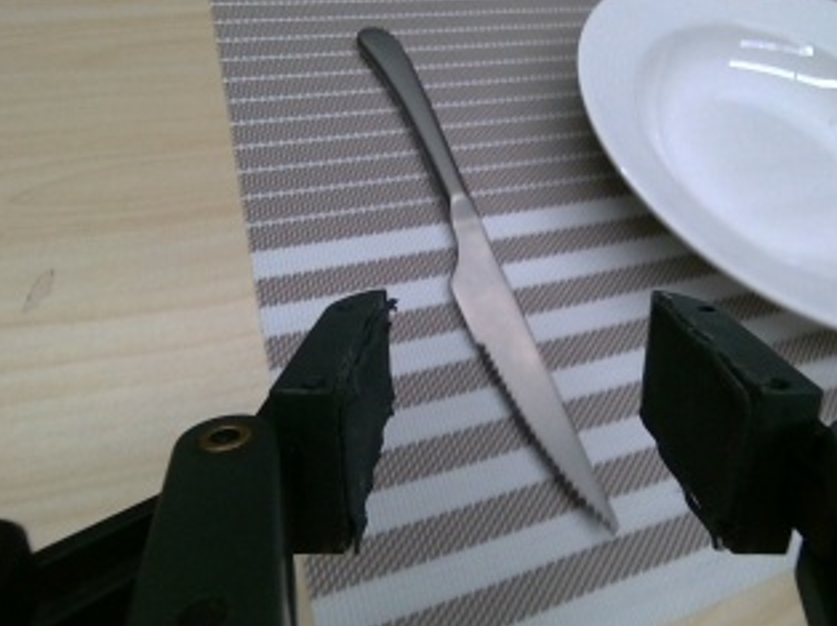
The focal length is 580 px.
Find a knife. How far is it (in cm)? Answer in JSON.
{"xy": [486, 273], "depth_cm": 21.4}
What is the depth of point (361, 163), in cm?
23.1
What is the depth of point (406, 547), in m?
0.17
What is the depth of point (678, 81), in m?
0.28
